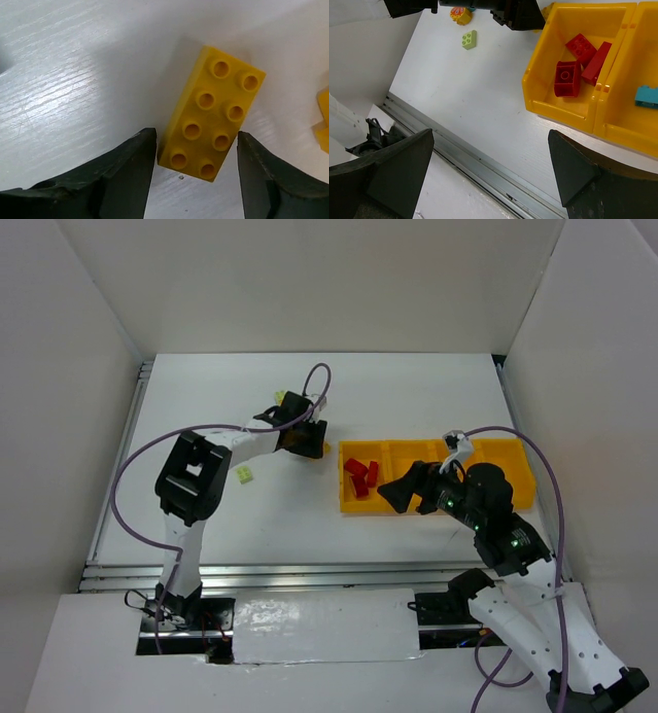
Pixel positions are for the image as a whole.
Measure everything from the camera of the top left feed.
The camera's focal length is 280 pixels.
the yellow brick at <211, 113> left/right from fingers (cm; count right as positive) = 0.9
